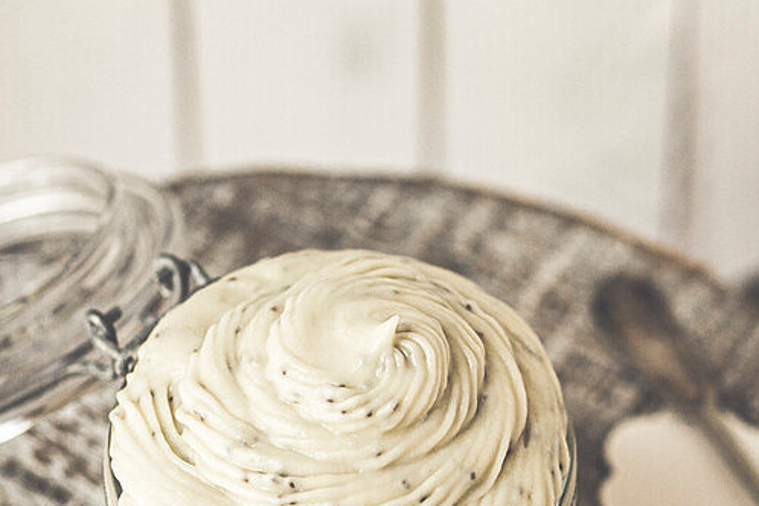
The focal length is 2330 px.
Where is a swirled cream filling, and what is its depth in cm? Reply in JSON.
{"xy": [340, 438], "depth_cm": 42.2}
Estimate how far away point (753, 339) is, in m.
0.580
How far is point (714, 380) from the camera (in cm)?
56.9
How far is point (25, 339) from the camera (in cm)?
51.9
